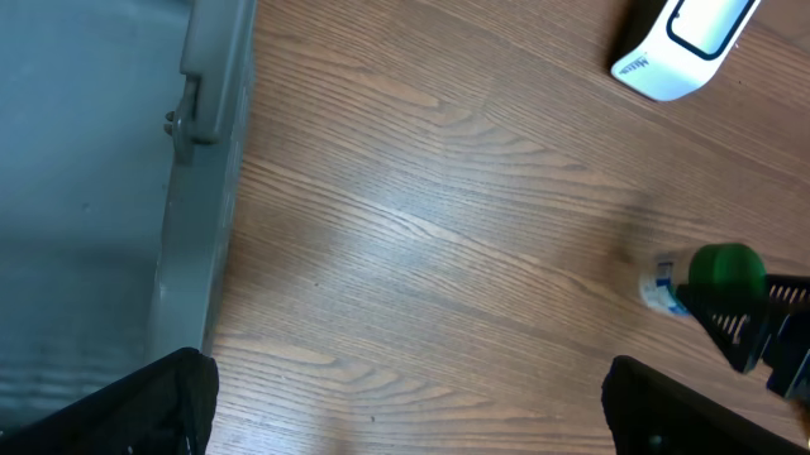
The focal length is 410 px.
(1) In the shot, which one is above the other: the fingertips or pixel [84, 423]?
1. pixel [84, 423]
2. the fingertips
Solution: 2
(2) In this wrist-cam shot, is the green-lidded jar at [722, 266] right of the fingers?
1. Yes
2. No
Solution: 1
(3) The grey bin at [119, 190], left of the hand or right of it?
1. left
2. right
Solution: 1
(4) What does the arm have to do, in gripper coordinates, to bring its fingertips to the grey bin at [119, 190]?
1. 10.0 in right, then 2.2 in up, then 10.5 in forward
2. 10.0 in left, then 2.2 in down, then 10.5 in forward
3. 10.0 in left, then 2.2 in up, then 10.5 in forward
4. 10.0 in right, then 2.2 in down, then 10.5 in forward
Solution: 2
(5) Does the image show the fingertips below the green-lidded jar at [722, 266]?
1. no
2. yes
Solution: 2
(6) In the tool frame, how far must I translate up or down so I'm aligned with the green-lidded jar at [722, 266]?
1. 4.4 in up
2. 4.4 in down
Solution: 2
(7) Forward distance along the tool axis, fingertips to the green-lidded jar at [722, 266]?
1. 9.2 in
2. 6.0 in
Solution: 1
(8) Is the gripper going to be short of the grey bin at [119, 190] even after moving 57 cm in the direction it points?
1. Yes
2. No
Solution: 2
